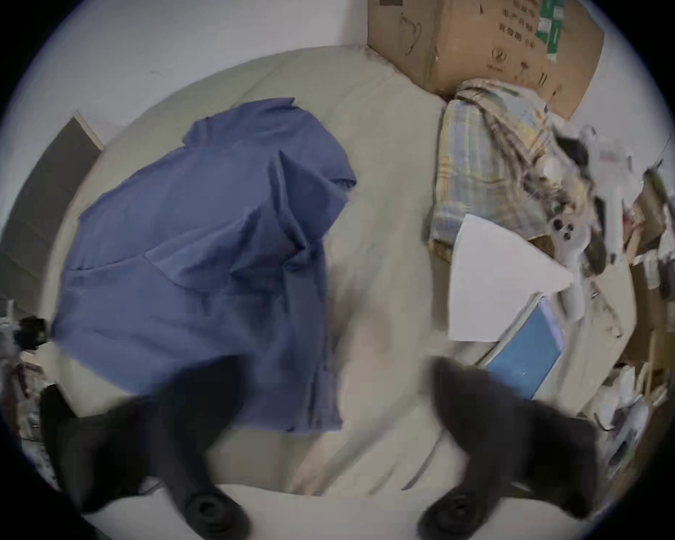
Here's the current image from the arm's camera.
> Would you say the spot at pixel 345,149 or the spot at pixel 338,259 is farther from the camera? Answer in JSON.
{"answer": "spot at pixel 345,149"}
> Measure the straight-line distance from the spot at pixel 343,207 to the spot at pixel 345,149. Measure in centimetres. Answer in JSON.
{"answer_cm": 8.7}
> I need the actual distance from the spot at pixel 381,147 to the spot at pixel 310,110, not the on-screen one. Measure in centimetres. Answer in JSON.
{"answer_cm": 14.0}
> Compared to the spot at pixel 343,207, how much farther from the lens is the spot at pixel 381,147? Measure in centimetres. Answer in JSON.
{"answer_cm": 3.0}
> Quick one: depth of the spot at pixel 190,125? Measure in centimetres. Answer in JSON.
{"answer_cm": 27.7}
